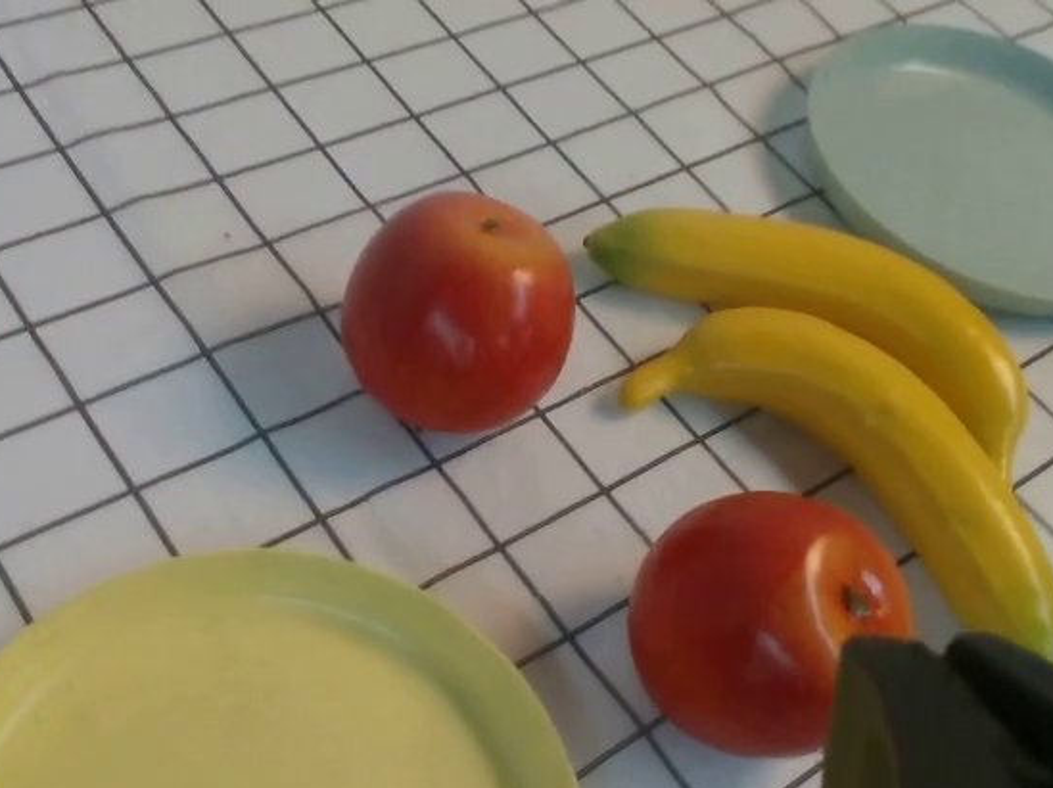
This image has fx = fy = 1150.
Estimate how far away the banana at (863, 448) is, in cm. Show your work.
Physical span: about 14.9 cm
Edges: (685, 335), (1052, 569)
Span in pixels = sqrt((1052 - 685)^2 + (569 - 335)^2) = 435 px
Depth = focal length * physical span / span in pixels = 1150 * 14.9 / 435 = 39.4 cm
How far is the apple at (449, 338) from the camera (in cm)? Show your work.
Physical span: about 8.1 cm
Edges: (421, 426), (496, 200)
Span in pixels = sqrt((496 - 421)^2 + (426 - 200)^2) = 238 px
Depth = focal length * physical span / span in pixels = 1150 * 8.1 / 238 = 39.1 cm
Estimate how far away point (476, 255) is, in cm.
37.4
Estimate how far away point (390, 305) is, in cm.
38.0
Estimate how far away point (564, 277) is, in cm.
39.0
